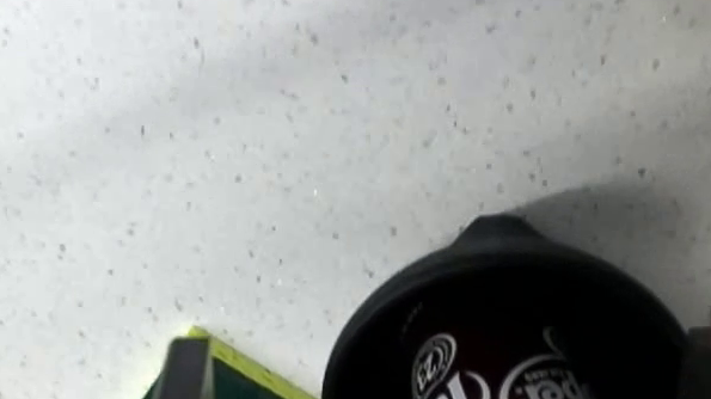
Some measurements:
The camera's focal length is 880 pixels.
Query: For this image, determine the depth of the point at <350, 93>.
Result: Looks like 30.7 centimeters.
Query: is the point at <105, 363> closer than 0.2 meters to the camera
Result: no
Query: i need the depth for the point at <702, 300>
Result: Estimated at 32.6 centimeters.
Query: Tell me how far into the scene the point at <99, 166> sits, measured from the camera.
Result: I'd say 32.7 centimeters.
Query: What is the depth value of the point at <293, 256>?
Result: Somewhere near 33.5 centimeters.
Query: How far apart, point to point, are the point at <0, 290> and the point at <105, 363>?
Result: ~5.3 centimeters
